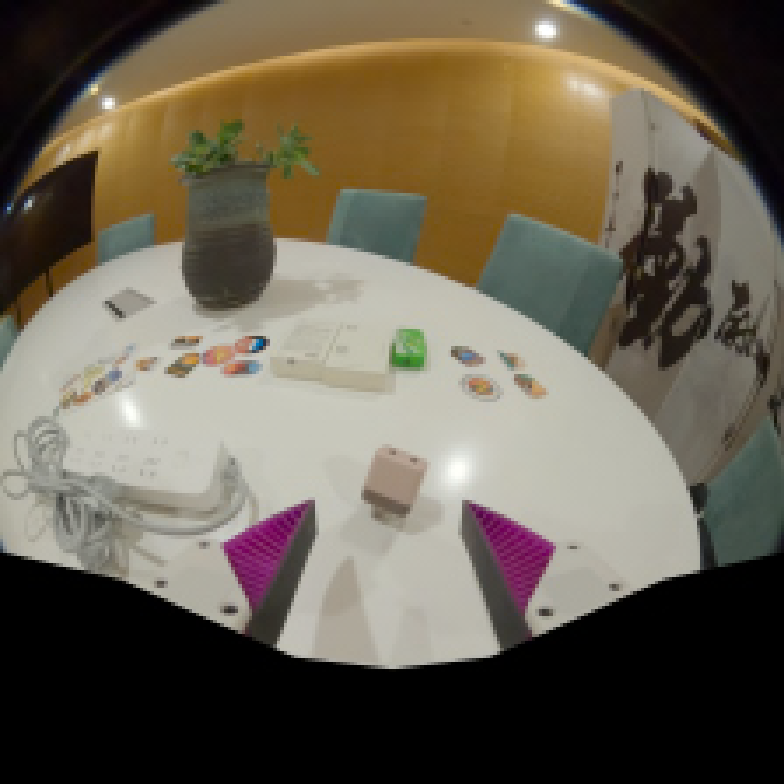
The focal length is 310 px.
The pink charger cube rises 7.9 cm from the table.
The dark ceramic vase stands 26.5 cm high.
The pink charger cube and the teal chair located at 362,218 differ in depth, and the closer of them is the pink charger cube.
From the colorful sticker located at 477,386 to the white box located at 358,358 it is 16.5 cm.
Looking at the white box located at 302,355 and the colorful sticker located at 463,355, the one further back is the colorful sticker.
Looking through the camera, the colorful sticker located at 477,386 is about 40.8 cm away.
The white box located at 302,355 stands 3.0 cm high.
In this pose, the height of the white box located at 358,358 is 2.9 cm.
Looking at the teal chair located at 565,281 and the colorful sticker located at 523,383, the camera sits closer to the colorful sticker.
